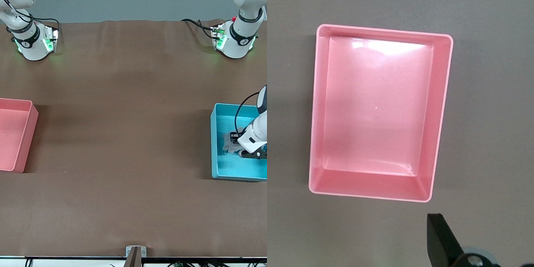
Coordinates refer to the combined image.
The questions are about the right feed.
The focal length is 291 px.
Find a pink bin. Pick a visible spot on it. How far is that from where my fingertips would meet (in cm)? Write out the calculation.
Where the fingertips would meet: pixel (342, 219), depth ~ 16.4 cm
Pink bin: pixel (316, 113), depth ~ 56.4 cm
Forward = object depth - fingertip depth = 56.4 - 16.4 = 40.0 cm
Right of the fingertips ~ -7.5 cm
Down from the fingertips ~ -6.0 cm
Distance = sqrt(forward**2 + right**2 + down**2) = sqrt(40.0**2 + (-7.5)**2 + (-6.0)**2) = 41.1 cm
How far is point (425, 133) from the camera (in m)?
0.62
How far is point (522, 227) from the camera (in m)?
0.68
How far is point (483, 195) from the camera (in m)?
0.67
